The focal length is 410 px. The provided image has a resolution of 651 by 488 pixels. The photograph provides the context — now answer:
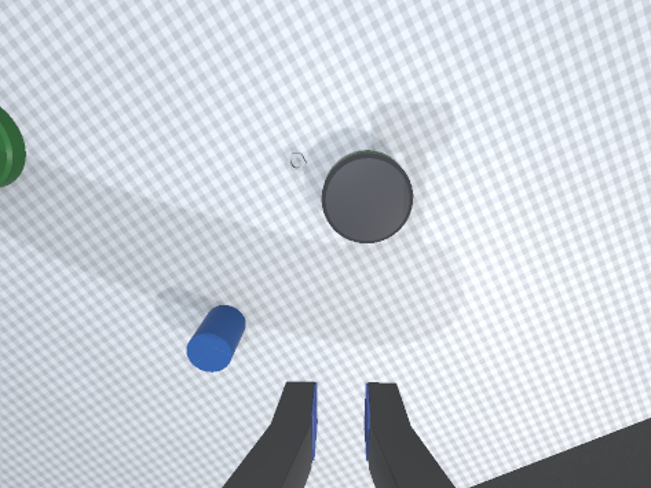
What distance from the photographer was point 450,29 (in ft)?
1.188

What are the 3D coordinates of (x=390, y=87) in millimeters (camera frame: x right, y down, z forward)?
(60, -143, 380)

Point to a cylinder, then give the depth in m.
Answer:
(216, 338), 0.403 m

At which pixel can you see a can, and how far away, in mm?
(366, 197), 377 mm

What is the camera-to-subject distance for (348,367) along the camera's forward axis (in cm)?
47.7

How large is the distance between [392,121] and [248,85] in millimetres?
137

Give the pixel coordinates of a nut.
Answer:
(291, 164)

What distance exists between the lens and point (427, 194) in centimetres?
40.9

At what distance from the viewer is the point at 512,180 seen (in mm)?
400

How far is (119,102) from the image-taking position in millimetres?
397

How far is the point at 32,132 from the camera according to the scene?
410 mm

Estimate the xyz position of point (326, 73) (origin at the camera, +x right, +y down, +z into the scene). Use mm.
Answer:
(2, -154, 379)

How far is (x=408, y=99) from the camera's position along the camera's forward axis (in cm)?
38.2

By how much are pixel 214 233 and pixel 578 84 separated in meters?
0.375

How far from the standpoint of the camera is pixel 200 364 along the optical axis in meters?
0.413
